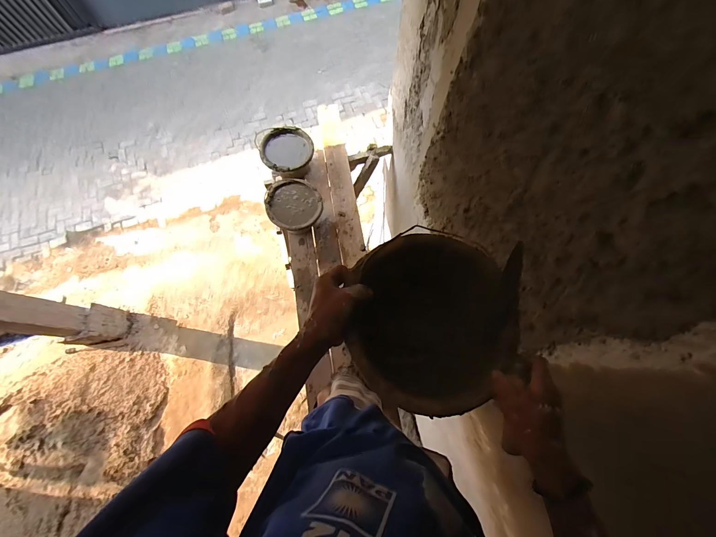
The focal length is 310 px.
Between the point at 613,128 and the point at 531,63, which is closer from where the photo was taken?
the point at 613,128

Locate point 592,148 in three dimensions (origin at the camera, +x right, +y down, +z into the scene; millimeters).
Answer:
(387, -198, 517)

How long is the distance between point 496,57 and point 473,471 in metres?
1.680

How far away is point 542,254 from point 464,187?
39.3 centimetres

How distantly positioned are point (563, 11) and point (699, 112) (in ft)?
0.932

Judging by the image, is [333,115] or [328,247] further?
[333,115]

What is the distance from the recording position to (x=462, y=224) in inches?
43.04

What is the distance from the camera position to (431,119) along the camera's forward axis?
1.141m

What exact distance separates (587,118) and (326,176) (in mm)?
1248

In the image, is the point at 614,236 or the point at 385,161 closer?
the point at 614,236

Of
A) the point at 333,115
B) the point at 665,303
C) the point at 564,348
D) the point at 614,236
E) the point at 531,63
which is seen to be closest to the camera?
the point at 665,303

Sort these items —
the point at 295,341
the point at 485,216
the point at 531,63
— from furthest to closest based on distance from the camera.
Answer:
the point at 485,216 → the point at 531,63 → the point at 295,341

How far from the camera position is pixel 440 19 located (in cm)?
94.9

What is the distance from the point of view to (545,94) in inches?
22.93

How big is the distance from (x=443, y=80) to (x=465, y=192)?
1.171ft

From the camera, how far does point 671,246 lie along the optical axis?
41.2 centimetres

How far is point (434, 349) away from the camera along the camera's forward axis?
1.874 feet

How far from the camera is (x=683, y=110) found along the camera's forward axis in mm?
379

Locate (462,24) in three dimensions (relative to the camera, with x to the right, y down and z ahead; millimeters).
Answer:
(269, -625, 801)

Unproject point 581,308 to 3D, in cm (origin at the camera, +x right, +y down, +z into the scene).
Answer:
(43.1, 7.8, 60.3)

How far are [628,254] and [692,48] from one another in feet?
0.862

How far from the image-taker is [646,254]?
0.451 metres

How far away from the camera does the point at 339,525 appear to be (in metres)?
0.211
